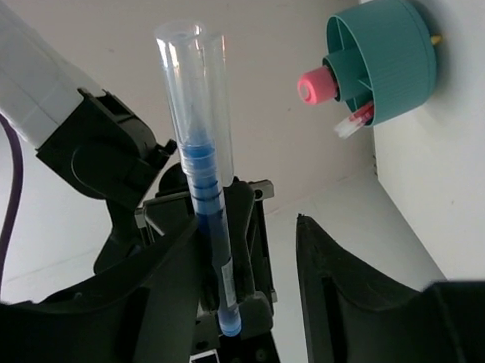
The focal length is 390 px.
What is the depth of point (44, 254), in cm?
101.2
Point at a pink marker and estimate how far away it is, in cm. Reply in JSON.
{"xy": [317, 87], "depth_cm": 48.6}
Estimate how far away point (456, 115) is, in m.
0.47
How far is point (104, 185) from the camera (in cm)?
27.6
